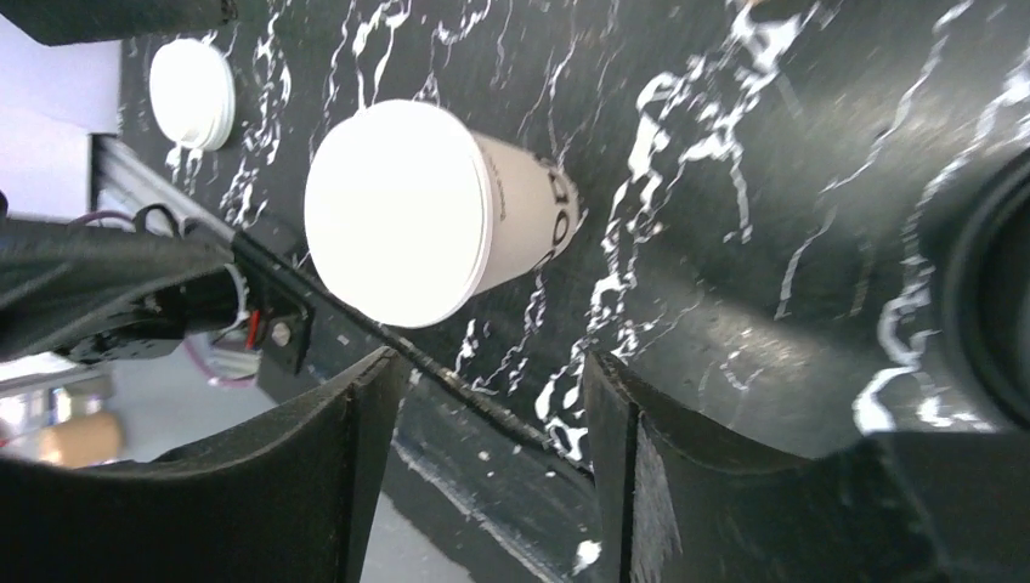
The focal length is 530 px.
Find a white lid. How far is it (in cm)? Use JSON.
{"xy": [399, 203], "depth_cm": 20.2}
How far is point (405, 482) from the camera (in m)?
0.402
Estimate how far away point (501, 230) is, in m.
0.210
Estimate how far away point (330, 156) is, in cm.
21.4
